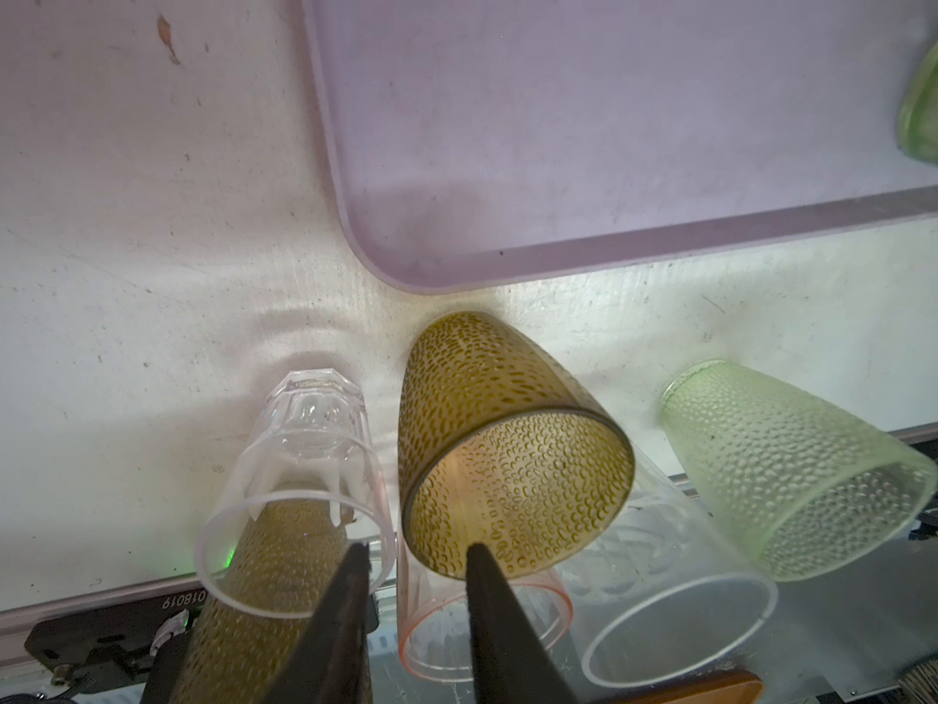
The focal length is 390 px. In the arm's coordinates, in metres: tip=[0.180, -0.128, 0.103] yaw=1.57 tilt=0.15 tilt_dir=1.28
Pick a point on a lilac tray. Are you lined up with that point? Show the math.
Lilac tray: pixel (549, 138)
Going straight down, the gripper lands at: (401, 501)
Error right in the picture: about 0.063 m
Error up in the picture: about 0.083 m
Picture right, in the arm's axes = (cos(yaw), sin(yaw)) = (cos(1.57), sin(1.57)) = (0.001, 1.000)
Picture up, in the arm's axes = (-sin(yaw), cos(yaw)) = (-1.000, 0.001)
Move = error right * picture right + error up * picture up = 0.063 * (0.001, 1.000) + 0.083 * (-1.000, 0.001) = (-0.083, 0.063) m
Target = tip + move = (0.180, -0.128) + (-0.083, 0.063) = (0.097, -0.065) m
Length of the move = sqrt((-0.083)^2 + 0.063^2) = 0.104 m
Lined up (within 0.02 m)? 0.104 >= 0.02, so no
